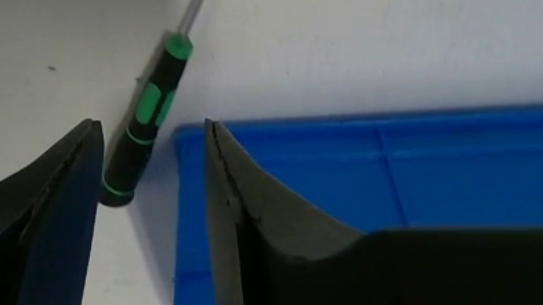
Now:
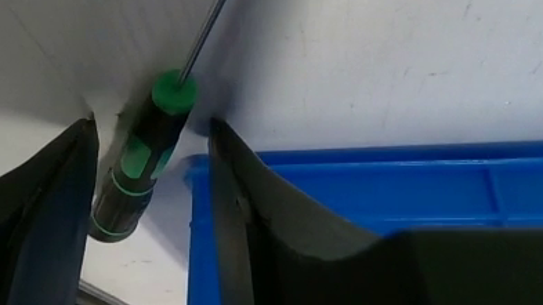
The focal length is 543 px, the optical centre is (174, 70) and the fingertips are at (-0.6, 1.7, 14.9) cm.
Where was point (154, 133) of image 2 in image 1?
[163, 77]
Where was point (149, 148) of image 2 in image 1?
[160, 90]
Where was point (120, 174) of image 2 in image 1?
[134, 123]
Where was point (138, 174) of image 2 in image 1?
[148, 118]
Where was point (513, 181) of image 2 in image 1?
[394, 136]
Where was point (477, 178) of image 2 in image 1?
[371, 135]
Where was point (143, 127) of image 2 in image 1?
[156, 74]
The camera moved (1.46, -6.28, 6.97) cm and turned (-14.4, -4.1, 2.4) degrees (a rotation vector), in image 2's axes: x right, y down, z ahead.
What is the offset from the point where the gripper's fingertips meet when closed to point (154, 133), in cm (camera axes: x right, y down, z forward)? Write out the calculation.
In image 1: (163, 77)
Lens distortion: small
Corrected for the turn = (163, 77) rotated by (14.4, 4.1, -2.4) degrees = (200, -62)
Disparity in y = -62 - 133 = -195 px
Pixels from centre = -62 - 70 = -132 px
Depth = (focal length * move down - pixels from centre * move ahead) / disparity = (543 * (-6.28) - (-132) * 6.97) / (-195) = (-3410.04 - (-920.04)) / (-195) = -2490 / (-195) = 12.8 cm
Right of the camera = (x - centre x) * depth / focal length = (154 - 174) * 12.8 / 543 = -0.5 cm
Down from the camera = (y - centre y) * depth / focal length = (133 - 70) * 12.8 / 543 = 1.5 cm
Offset = (right, down, depth) - fingertips = (-0.5, 1.5, 12.8) - (-0.6, 1.7, 14.9) = (0.1, -0.2, -2.1) cm
If I closed now, would that point be between the fingertips? maybe
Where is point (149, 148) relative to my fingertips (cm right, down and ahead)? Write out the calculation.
In image 1: (160, 90)
Lens distortion: small
Corrected for the turn = (160, 90) rotated by (14.4, 4.1, -2.4) degrees = (197, -49)
Disparity in y = -49 - 148 = -197 px
Pixels from centre = -49 - 70 = -119 px
Depth = (focal length * move down - pixels from centre * move ahead) / disparity = (543 * (-6.28) - (-119) * 6.97) / (-197) = (-3410.04 - (-829.43)) / (-197) = -2580.61 / (-197) = 13.1 cm
Right of the camera = (x - centre x) * depth / focal length = (149 - 174) * 13.1 / 543 = -0.6 cm
Down from the camera = (y - centre y) * depth / focal length = (148 - 70) * 13.1 / 543 = 1.9 cm
Offset = (right, down, depth) - fingertips = (-0.6, 1.9, 13.1) - (-0.6, 1.7, 14.9) = (0.0, 0.2, -1.8) cm
If I closed now, would that point be between the fingertips? maybe
